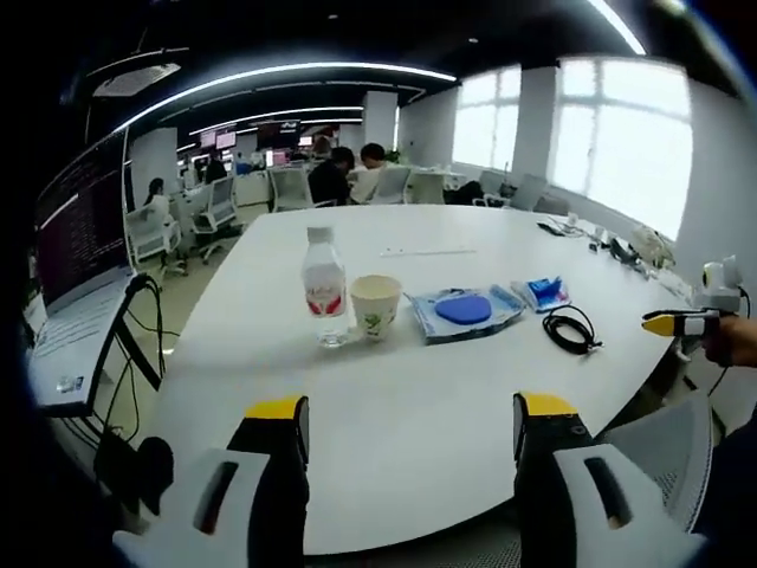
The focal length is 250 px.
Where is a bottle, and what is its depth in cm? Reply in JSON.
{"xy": [322, 266], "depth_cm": 28.8}
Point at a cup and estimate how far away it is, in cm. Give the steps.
Location: (376, 290)
Edges: (375, 275), (375, 340)
Size in the image = 340 - 275 = 65 px
Actual size ~ 9.7 cm
Depth = focal length * actual size / size in the image = 250 * 9.7 / 65 = 37.3 cm
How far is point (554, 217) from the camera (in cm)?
145.6
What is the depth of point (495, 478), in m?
0.196
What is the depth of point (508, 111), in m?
2.705
